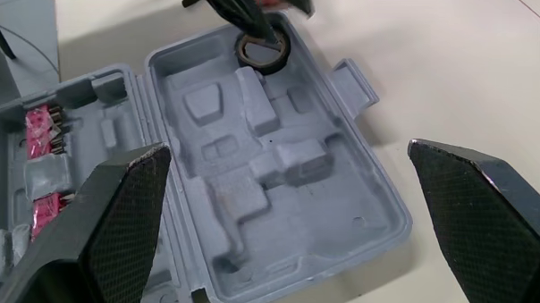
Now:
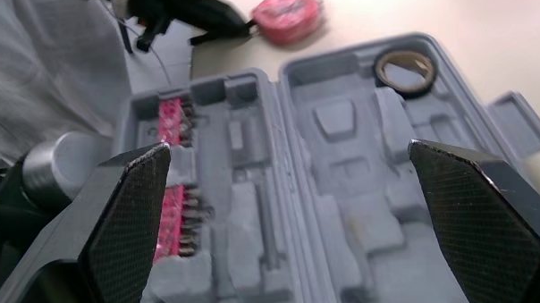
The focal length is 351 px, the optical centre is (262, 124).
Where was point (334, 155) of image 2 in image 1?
[205, 137]
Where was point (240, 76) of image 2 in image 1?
[106, 74]
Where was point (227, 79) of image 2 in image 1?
[93, 78]
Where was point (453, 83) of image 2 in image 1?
[303, 56]
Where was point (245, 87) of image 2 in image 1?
[113, 84]
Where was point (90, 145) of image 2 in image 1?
out of view
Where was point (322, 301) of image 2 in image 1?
[196, 273]
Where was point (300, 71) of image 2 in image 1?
[167, 61]
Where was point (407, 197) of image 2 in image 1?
[268, 165]
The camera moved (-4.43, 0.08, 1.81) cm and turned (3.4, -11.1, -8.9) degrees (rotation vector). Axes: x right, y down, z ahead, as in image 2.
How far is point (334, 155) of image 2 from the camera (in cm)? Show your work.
In image 1: (205, 137)
Lens distortion: small
Corrected for the turn = (205, 137) rotated by (-3.4, 11.1, 8.9) degrees = (270, 154)
Shift in x = 270 - 334 = -64 px
Pixels from centre = 270 - 262 = 8 px
Depth = (focal length * move right - pixels from centre * move ahead) / shift = (351 * (-4.43) - 8 * 1.81) / (-64) = (-1554.93 - 14.48) / (-64) = -1569.41 / (-64) = 24.5 cm
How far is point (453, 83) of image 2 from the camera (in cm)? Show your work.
In image 1: (303, 56)
Lens distortion: small
Corrected for the turn = (303, 56) rotated by (-3.4, 11.1, 8.9) degrees = (382, 88)
Shift in x = 382 - 453 = -71 px
Pixels from centre = 382 - 262 = 120 px
Depth = (focal length * move right - pixels from centre * move ahead) / shift = (351 * (-4.43) - 120 * 1.81) / (-71) = (-1554.93 - 217.2) / (-71) = -1772.13 / (-71) = 25.0 cm
